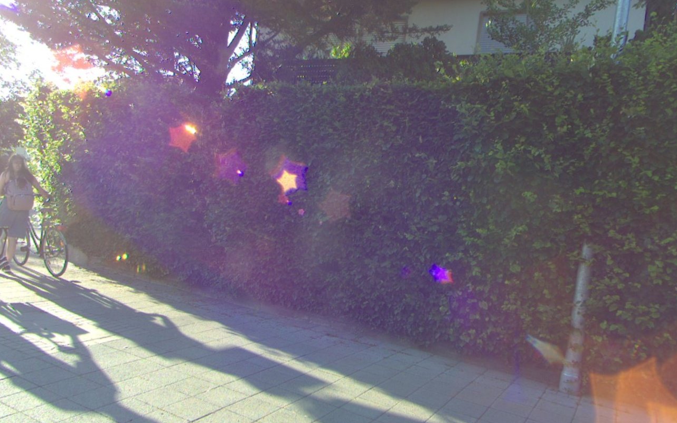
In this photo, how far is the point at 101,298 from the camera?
658 cm

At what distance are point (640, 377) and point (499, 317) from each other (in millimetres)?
1321

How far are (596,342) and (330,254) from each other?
3000mm

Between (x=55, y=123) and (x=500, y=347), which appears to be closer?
(x=500, y=347)

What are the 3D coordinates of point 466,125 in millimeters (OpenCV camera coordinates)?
(1299, -836, 5333)

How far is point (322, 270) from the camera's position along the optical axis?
6502mm

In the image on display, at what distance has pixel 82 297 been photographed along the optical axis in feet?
21.5

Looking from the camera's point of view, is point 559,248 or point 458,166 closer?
point 559,248

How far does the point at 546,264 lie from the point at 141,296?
5.00m

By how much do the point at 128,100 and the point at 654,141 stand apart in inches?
269

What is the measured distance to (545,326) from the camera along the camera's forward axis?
4910 millimetres

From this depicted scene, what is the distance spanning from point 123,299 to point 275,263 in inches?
78.9

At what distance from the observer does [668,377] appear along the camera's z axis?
456cm

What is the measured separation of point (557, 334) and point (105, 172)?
673cm

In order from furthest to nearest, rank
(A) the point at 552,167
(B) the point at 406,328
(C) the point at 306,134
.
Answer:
(C) the point at 306,134, (B) the point at 406,328, (A) the point at 552,167

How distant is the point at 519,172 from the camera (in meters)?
5.07

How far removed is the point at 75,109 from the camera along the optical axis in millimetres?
8386

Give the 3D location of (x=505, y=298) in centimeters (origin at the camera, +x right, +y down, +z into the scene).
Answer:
(169, 85, 523)

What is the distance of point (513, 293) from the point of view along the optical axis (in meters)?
5.20

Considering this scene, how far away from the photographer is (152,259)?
780 centimetres

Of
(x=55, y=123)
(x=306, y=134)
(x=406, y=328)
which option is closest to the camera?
(x=406, y=328)

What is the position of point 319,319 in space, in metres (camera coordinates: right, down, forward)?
(-0.23, 1.30, 6.43)

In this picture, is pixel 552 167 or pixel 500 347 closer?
pixel 552 167
